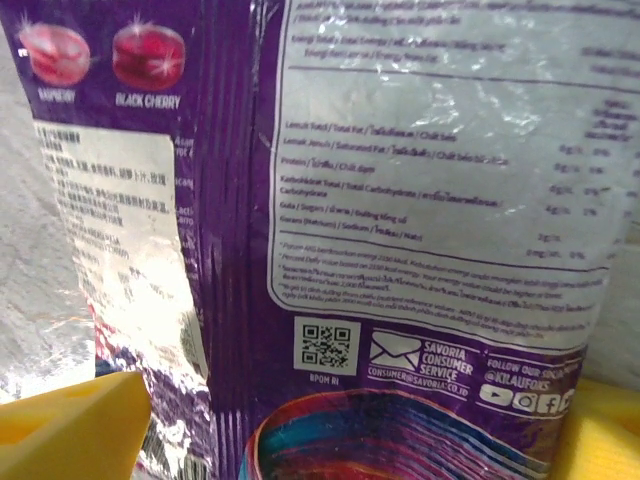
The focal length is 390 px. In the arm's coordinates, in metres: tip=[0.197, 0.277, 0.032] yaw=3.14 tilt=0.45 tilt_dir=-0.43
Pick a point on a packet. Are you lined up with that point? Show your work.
Packet: pixel (361, 302)
Spot straight below the gripper: (325, 388)
Offset right in the picture: about 0.012 m
Offset up in the picture: about 0.029 m
Picture right, in the arm's axes = (cos(yaw), sin(yaw)) = (cos(3.14), sin(3.14)) = (-1.000, 0.002)
Picture up, in the arm's axes = (-sin(yaw), cos(yaw)) = (-0.002, -1.000)
Move = offset right * picture right + offset up * picture up = 0.012 * (-1.000, 0.002) + 0.029 * (-0.002, -1.000) = (-0.012, -0.029) m
New position = tip + move = (0.197, 0.277) + (-0.012, -0.029) = (0.185, 0.248) m
Distance to move = sqrt((-0.012)^2 + (-0.029)^2) = 0.031 m
Lined up (within 0.02 m)? 0.031 >= 0.02, so no
